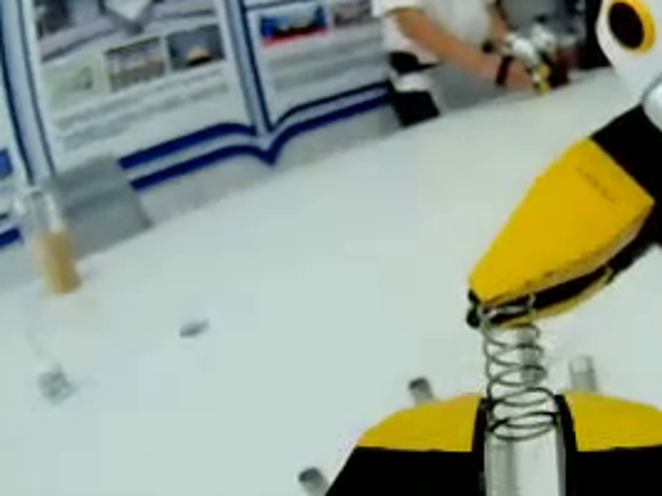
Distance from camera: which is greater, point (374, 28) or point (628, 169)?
Point (374, 28)
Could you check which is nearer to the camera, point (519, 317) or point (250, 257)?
Point (519, 317)
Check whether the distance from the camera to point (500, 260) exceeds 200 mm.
No
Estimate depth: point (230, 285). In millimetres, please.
About 650 mm
